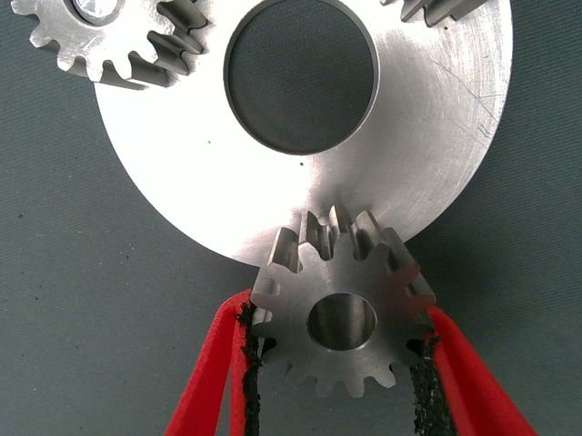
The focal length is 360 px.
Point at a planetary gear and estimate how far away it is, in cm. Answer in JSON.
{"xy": [348, 302], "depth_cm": 8.5}
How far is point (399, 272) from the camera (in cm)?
7.6
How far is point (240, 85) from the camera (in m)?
0.117
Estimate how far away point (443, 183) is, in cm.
12.0
